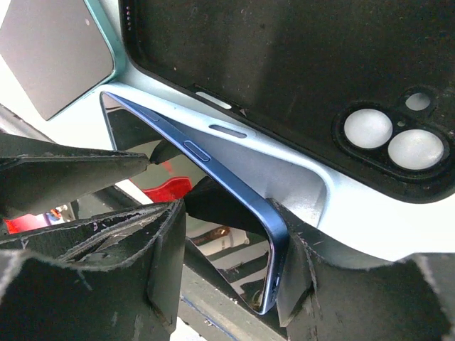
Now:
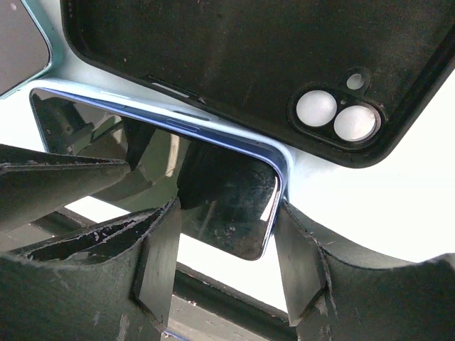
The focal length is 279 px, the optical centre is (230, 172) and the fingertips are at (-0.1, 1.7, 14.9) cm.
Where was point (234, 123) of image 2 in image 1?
[273, 139]
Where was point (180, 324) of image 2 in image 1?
[223, 317]
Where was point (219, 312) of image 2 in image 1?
[258, 316]
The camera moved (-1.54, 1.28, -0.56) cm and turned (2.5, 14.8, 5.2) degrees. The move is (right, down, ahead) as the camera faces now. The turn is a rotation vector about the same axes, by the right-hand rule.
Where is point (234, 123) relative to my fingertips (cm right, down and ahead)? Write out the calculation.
Same point in image 1: (273, 139)
Lens distortion: small
With the camera's turn undone = (273, 139) rotated by (-2.5, -14.8, -5.2) degrees = (198, 151)
Disparity in x = 198 - 234 = -36 px
Pixels from centre = 198 - 230 = -32 px
Depth = (focal length * move right - pixels from centre * move ahead) / disparity = (279 * (-1.54) - (-32) * (-0.56)) / (-36) = (-429.66 - 17.92) / (-36) = -447.58 / (-36) = 12.4 cm
Right of the camera = (x - centre x) * depth / focal length = (234 - 230) * 12.4 / 279 = 0.2 cm
Down from the camera = (y - centre y) * depth / focal length = (123 - 172) * 12.4 / 279 = -2.2 cm
Offset = (right, down, depth) - fingertips = (0.2, -2.2, 12.4) - (-0.1, 1.7, 14.9) = (0.3, -3.9, -2.5) cm
Is that point where the fingertips would close? no
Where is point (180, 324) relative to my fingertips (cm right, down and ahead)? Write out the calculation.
Same point in image 1: (223, 317)
Lens distortion: small
With the camera's turn undone = (223, 317) rotated by (-2.5, -14.8, -5.2) degrees = (163, 342)
Disparity in y = 342 - 324 = 18 px
Pixels from centre = 342 - 172 = 170 px
Depth = (focal length * move down - pixels from centre * move ahead) / disparity = (279 * 1.28 - 170 * (-0.56)) / 18 = (357.12 - (-95.2)) / 18 = 452.32 / 18 = 25.1 cm
Right of the camera = (x - centre x) * depth / focal length = (180 - 230) * 25.1 / 279 = -4.5 cm
Down from the camera = (y - centre y) * depth / focal length = (324 - 172) * 25.1 / 279 = 13.7 cm
Offset = (right, down, depth) - fingertips = (-4.5, 13.7, 25.1) - (-0.1, 1.7, 14.9) = (-4.4, 12.0, 10.2) cm
Is that point where the fingertips would close? no
